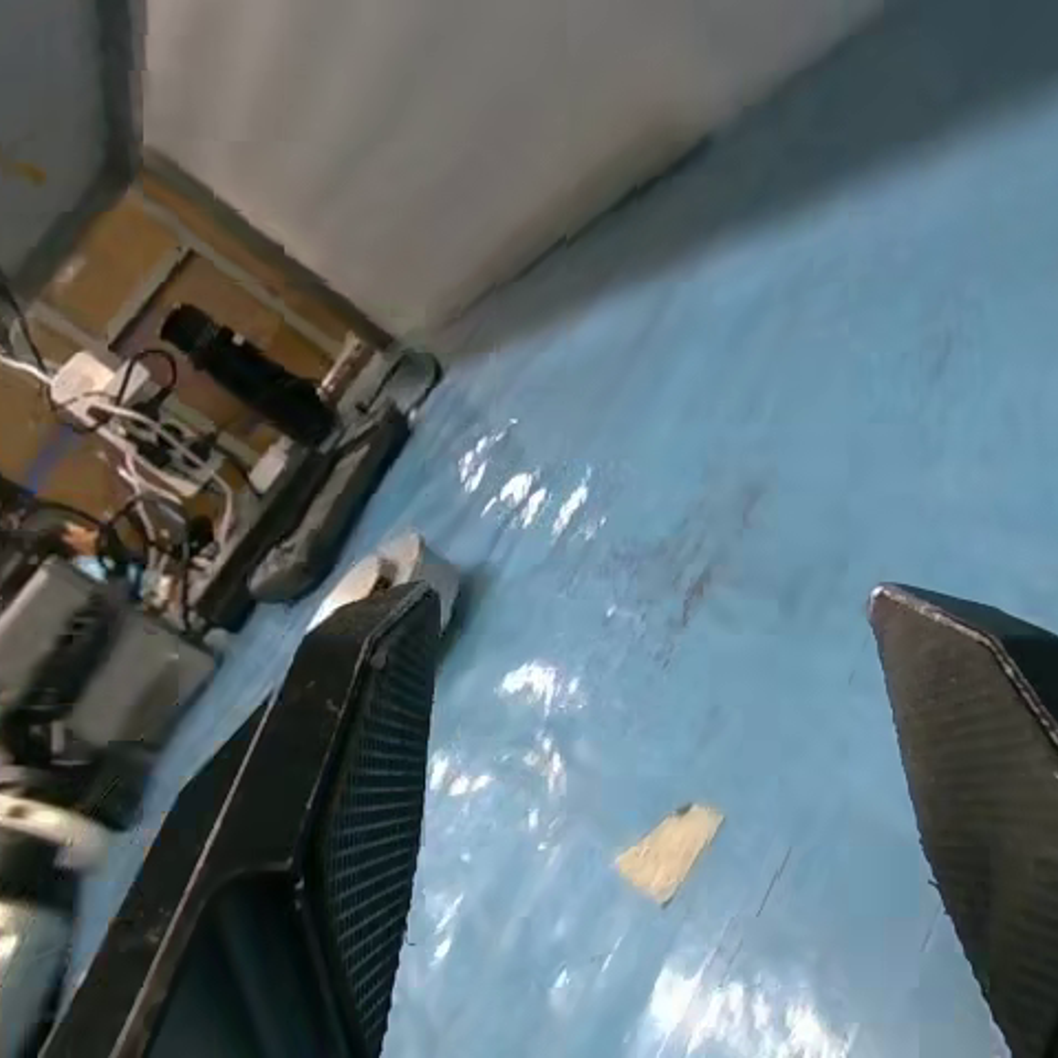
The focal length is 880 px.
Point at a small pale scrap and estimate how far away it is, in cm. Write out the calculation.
Location: (657, 865)
Edge pixels: (639, 886), (695, 805)
Apparent span = √((695 - 639)² + (886 - 805)²) = 98 px
True span ≈ 2.3 cm
Distance = focal length · true span / apparent span = 880 · 2.3 / 98 = 20.7 cm
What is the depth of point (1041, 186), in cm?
22.4
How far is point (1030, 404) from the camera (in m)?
0.188
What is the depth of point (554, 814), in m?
0.244
